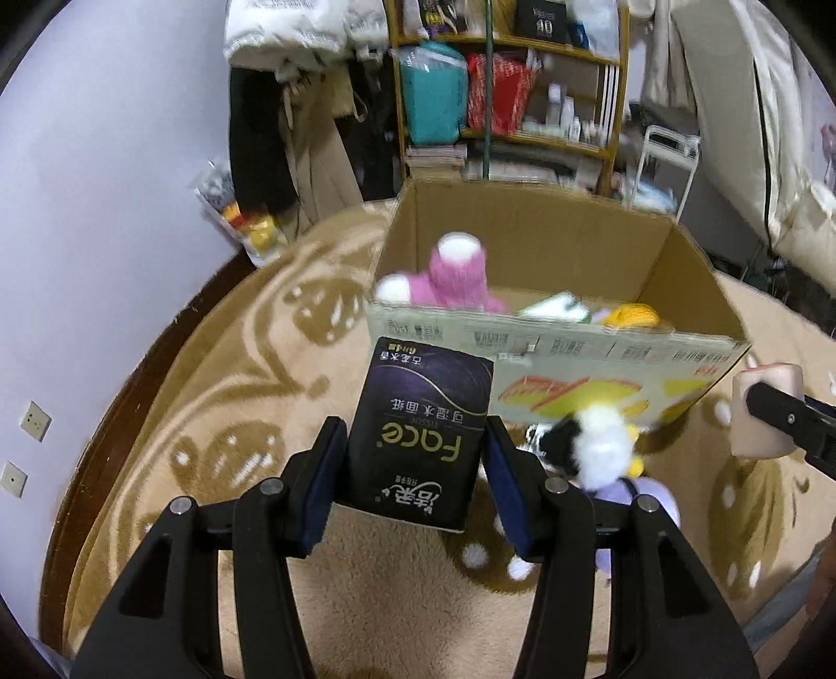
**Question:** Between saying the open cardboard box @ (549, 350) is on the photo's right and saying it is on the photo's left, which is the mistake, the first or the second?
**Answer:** The second.

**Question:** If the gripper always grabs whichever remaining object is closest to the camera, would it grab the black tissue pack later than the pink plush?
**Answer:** No.

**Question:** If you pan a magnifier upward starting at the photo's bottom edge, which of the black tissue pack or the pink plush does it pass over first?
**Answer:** The black tissue pack.

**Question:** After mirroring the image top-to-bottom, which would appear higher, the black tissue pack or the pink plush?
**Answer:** The black tissue pack.

